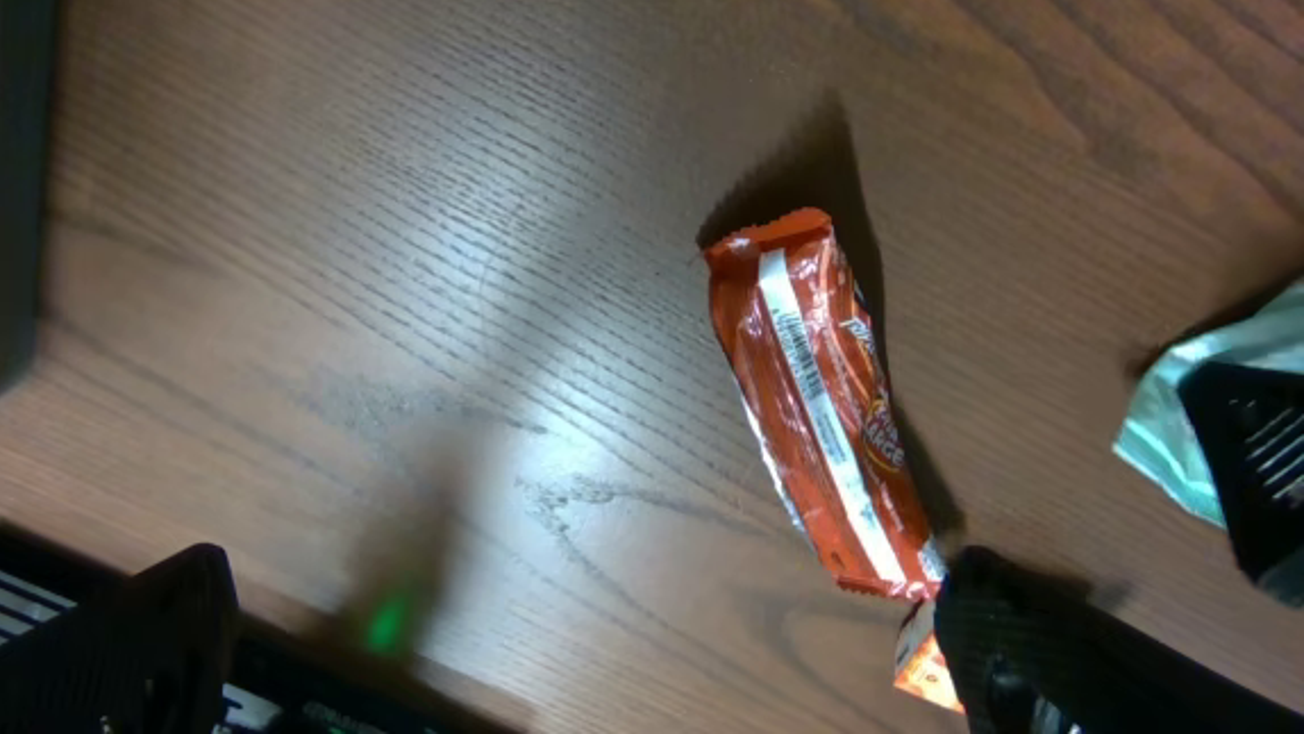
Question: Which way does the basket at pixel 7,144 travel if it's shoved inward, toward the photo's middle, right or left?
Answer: right

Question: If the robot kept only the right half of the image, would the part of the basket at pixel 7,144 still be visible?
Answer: no

